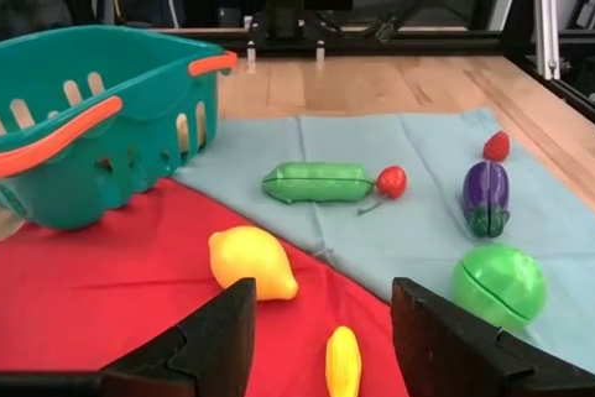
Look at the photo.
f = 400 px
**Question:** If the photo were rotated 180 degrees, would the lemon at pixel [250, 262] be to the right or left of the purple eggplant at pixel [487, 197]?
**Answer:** right

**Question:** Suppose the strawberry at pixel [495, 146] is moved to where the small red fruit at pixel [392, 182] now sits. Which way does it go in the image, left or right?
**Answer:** left

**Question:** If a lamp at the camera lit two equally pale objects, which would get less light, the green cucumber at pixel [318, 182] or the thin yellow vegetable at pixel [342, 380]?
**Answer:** the green cucumber

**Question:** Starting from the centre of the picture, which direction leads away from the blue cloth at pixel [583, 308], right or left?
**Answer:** left

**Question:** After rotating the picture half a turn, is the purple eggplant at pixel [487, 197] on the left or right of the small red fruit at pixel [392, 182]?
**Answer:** left

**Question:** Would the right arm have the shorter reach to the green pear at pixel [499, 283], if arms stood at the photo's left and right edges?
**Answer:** yes

